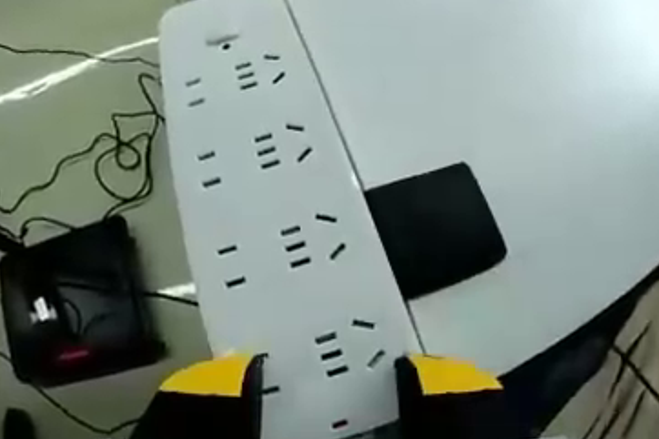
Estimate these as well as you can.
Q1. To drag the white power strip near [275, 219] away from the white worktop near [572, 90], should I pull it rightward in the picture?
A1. no

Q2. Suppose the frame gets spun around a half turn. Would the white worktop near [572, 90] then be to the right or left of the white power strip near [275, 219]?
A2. left

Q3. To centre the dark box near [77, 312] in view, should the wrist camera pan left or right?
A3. left

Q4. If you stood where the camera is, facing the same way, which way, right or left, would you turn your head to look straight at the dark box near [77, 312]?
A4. left

